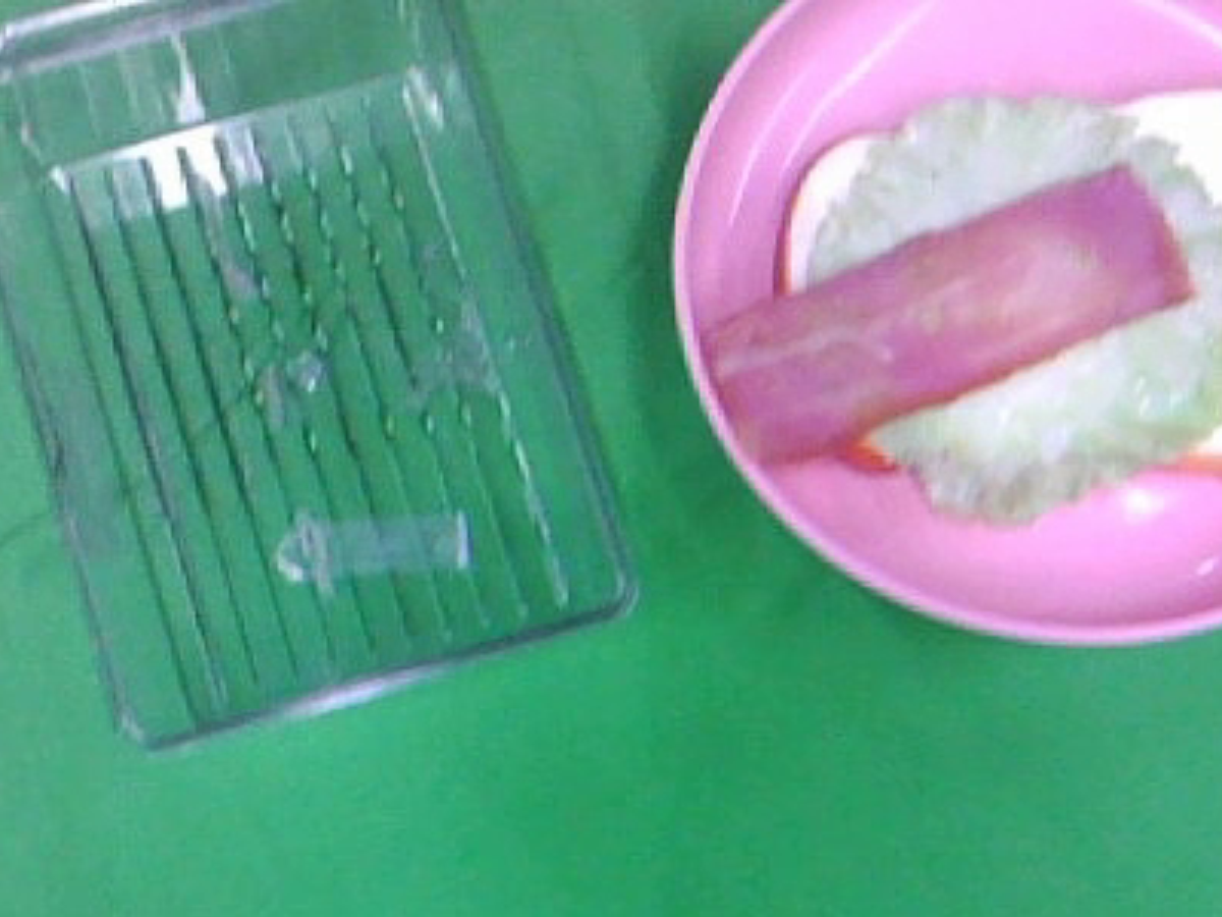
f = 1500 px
The bacon strip @ column 982, row 298 length?

approx. 5.0 inches

Grasp planning: width of the bacon strip @ column 982, row 298?

approx. 1.7 inches

Along the viewing direction, how far away is the plate @ column 1165, row 551?

approx. 16.4 inches

